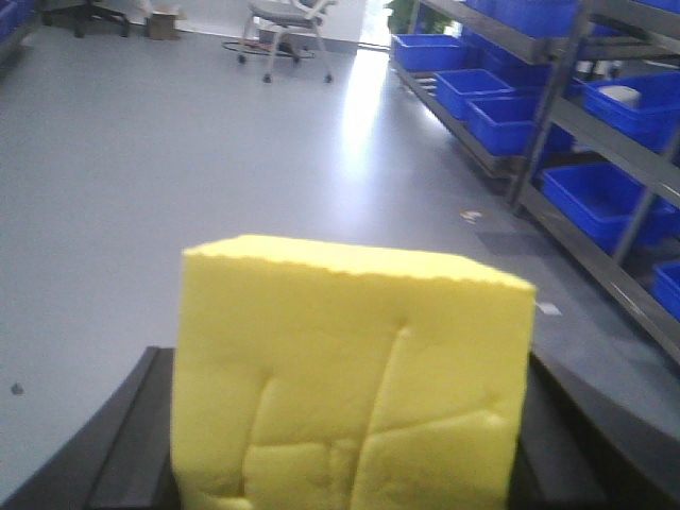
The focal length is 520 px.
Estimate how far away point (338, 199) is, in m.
2.389
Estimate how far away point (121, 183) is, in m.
2.199
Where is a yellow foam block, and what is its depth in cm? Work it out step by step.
Location: (352, 360)
Opposite edges: (174, 368), (524, 395)
Span in the image = √((524 − 174)² + (395 − 368)²) = 351 px
Actual span ≈ 5.3 cm
Depth = focal length × actual span ÷ span in the image = 520 × 5.3 ÷ 351 = 7.9 cm
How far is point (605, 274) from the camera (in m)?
1.926
